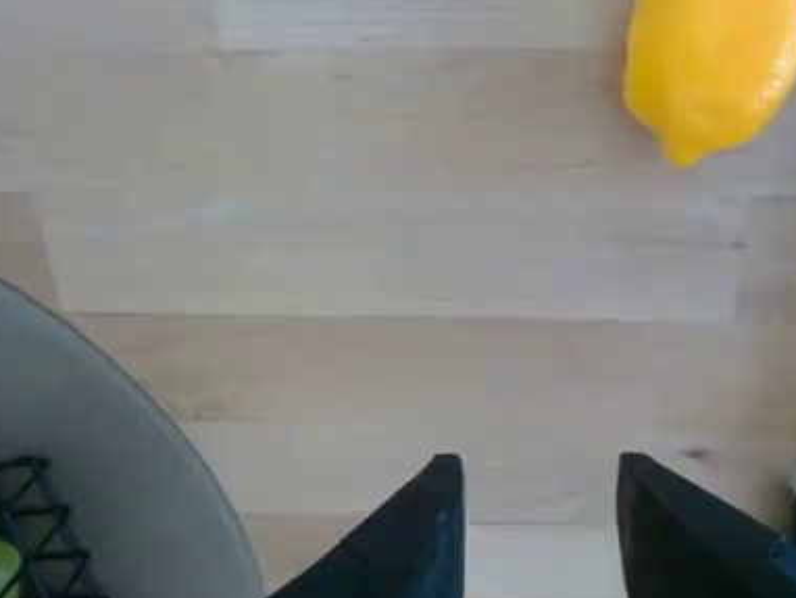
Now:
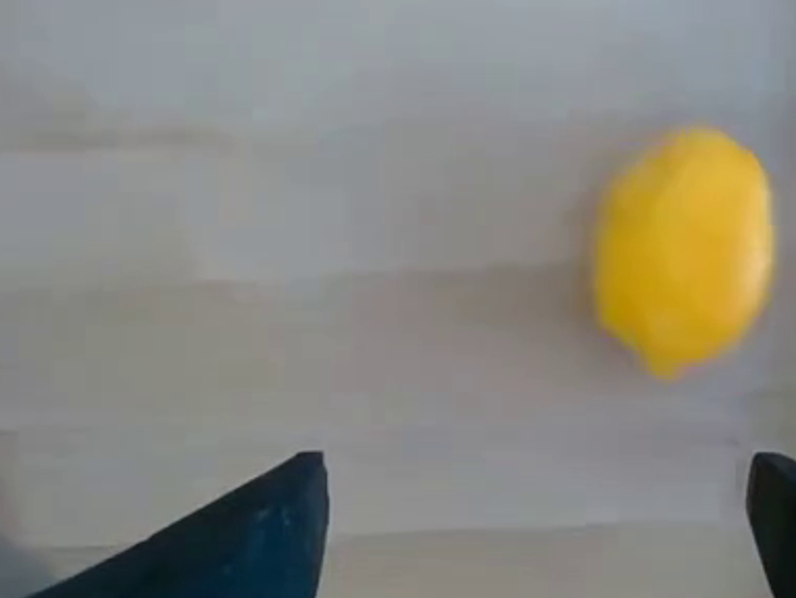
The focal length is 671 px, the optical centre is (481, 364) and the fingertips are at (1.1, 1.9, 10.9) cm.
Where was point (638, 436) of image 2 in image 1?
[652, 232]
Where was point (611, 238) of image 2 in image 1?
[647, 18]
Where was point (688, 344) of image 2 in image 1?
[714, 135]
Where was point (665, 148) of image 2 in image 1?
out of view
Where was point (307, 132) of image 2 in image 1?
out of view
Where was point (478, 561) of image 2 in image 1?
[490, 349]
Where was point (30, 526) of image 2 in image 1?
[65, 292]
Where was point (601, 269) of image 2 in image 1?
[632, 53]
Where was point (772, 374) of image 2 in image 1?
[793, 172]
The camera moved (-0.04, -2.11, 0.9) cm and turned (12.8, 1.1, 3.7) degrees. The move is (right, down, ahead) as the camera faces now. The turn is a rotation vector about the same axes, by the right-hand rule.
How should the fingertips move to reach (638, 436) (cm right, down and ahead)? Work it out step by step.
In image 1: (652, 232)
Lens distortion: small
Without the rotation = (652, 232) rotated by (-12.8, -1.1, -3.7) degrees = (631, 374)
Disparity in y = 374 - 436 = -62 px
Pixels from centre = 374 - 364 = 10 px
Depth = (focal length * move down - pixels from centre * move ahead) / disparity = (671 * (-2.11) - 10 * 0.9) / (-62) = (-1415.81 - 9) / (-62) = -1424.81 / (-62) = 23.0 cm
Right of the camera = (x - centre x) * depth / focal length = (638 - 481) * 23.0 / 671 = 5.4 cm
Down from the camera = (y - centre y) * depth / focal length = (436 - 364) * 23.0 / 671 = 2.5 cm
From the fingertips = (right, down, depth) - fingertips = (5.4, 2.5, 23.0) - (1.1, 1.9, 10.9) = (4.3, 0.6, 12.1) cm
Between the fingers? no
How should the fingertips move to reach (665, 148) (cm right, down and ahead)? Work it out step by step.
In image 1: out of view, so can't triangulate
Estimated depth ≈ 20.3 cm
Right of the camera = (x - centre x) * depth / focal length = (665 - 481) * 20.3 / 671 = 5.6 cm
Down from the camera = (y - centre y) * depth / focal length = (148 - 364) * 20.3 / 671 = -6.5 cm
From the fingertips = (right, down, depth) - fingertips = (5.6, -6.5, 20.3) - (1.1, 1.9, 10.9) = (4.5, -8.4, 9.4) cm
Between the fingers? no
